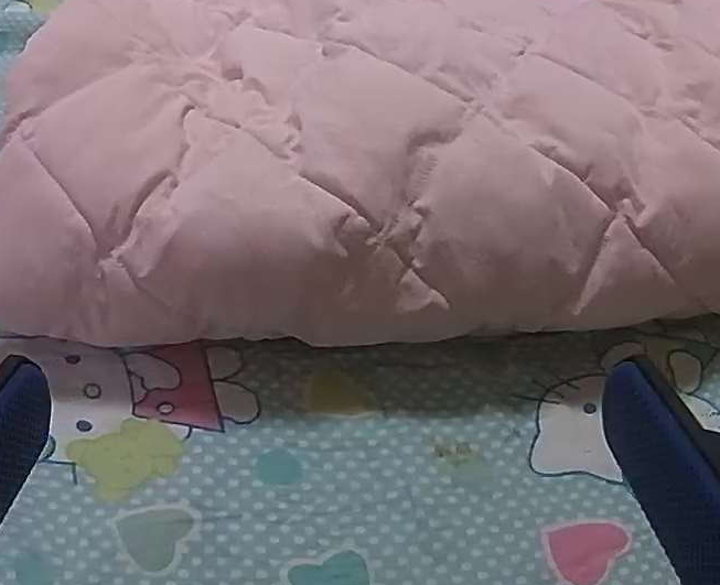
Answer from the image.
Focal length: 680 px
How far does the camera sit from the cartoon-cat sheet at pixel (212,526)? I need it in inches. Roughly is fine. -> Approx. 10 inches
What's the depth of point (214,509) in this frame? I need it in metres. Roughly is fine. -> Approx. 0.25 metres
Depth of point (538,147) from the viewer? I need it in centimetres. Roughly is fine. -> Approx. 28 centimetres
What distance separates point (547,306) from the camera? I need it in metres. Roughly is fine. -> Approx. 0.28 metres
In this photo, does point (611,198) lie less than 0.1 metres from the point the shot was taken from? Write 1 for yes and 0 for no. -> 0
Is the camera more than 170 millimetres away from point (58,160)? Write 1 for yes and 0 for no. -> 1
